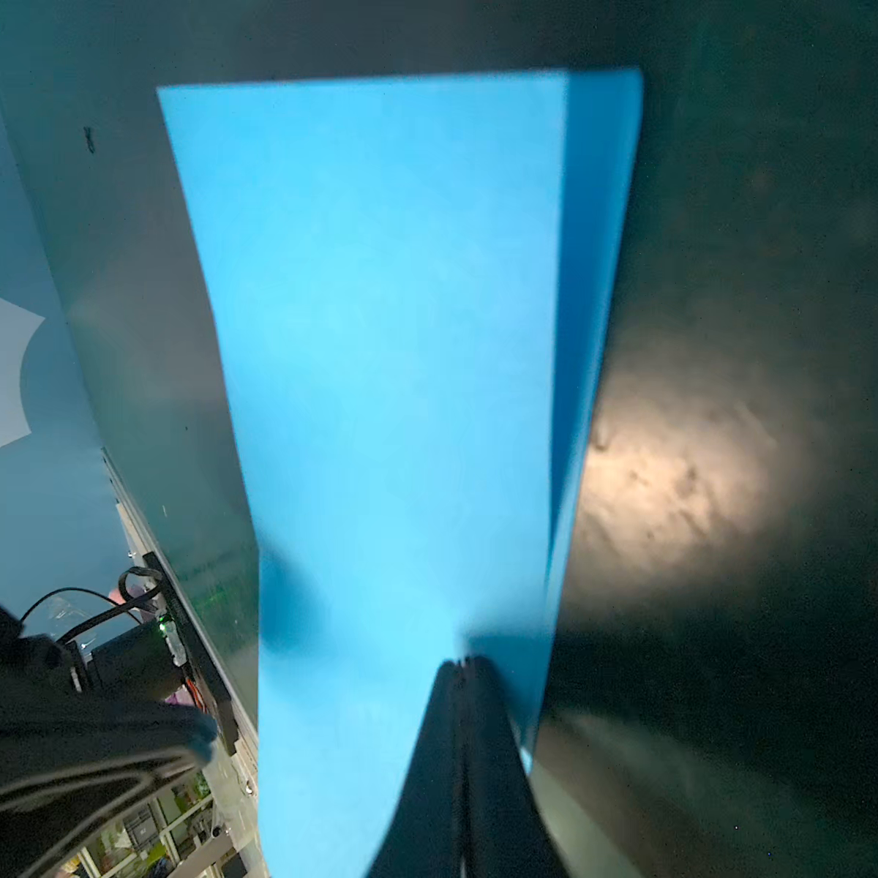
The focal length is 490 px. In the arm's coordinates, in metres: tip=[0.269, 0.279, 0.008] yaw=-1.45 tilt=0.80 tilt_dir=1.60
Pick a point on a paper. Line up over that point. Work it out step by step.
Paper: at (396, 341)
Spot straight below the gripper: (455, 685)
Error right in the picture ≈ -0.008 m
Error up in the picture ≈ 0.063 m
Picture right, in the arm's axes = (cos(yaw), sin(yaw)) = (cos(-1.45), sin(-1.45)) = (0.121, -0.993)
Picture up, in the arm's axes = (-sin(yaw), cos(yaw)) = (0.993, 0.121)
Move = error right × picture right + error up × picture up = -0.008 × (0.121, -0.993) + 0.063 × (0.993, 0.121) = (0.062, 0.016) m
Goal = tip + move = (0.269, 0.279) + (0.062, 0.016) = (0.331, 0.295) m
Length of the move = √(0.062² + 0.016²) = 0.064 m
Lined up before moving (within 0.02 m)? 0.064 ≥ 0.02, so no
